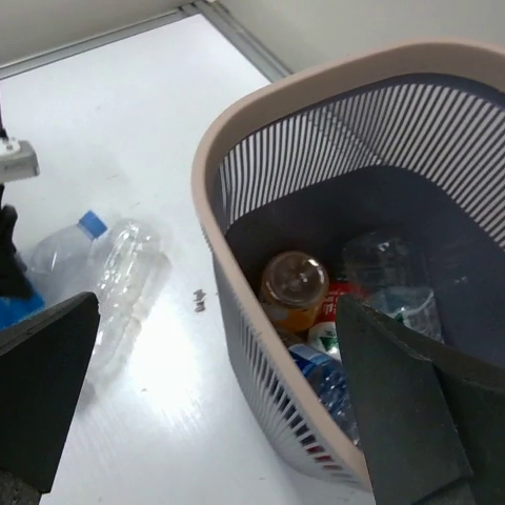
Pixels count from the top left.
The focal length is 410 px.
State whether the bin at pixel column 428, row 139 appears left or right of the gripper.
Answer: Right.
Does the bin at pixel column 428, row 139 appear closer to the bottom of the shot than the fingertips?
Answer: Nope.
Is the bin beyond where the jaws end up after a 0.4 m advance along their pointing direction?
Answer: Nope.
